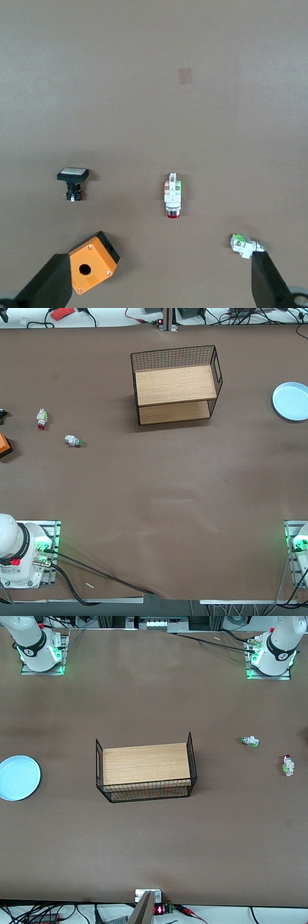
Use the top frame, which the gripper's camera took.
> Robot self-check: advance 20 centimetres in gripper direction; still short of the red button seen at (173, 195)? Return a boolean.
True
